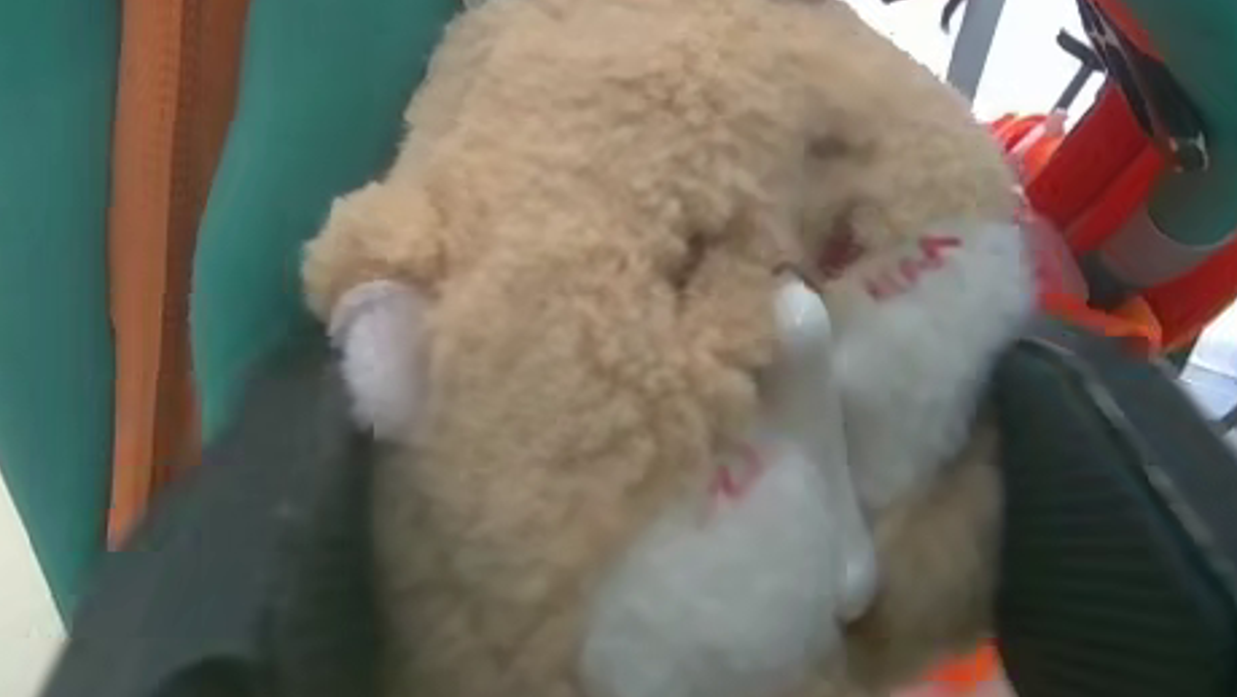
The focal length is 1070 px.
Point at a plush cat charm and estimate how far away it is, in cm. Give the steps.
Position in the image: (695, 388)
Endpoints: (380, 443), (1005, 349)
Size in pixels = sqrt((1005 - 380)^2 + (443 - 349)^2) = 632 px
Real size ≈ 4.6 cm
Depth = focal length * real size / size in pixels = 1070 * 4.6 / 632 = 7.8 cm
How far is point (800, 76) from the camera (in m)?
0.084
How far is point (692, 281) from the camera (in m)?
0.078
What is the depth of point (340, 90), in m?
0.089
